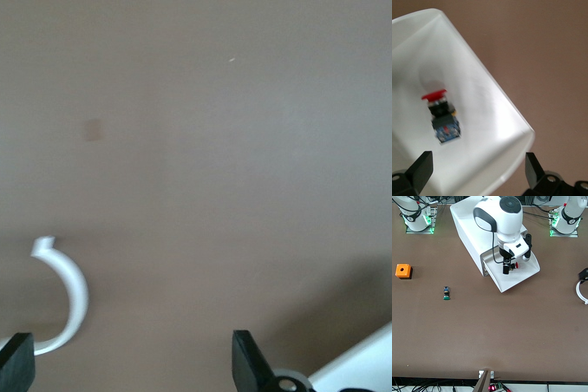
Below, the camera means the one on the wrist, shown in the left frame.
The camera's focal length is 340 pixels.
To center on the curved strip located at (70,291), the arm must translate left.
Projected onto the approach axis, the distance from the fingertips to the curved strip located at (70,291) comes to 327 mm.
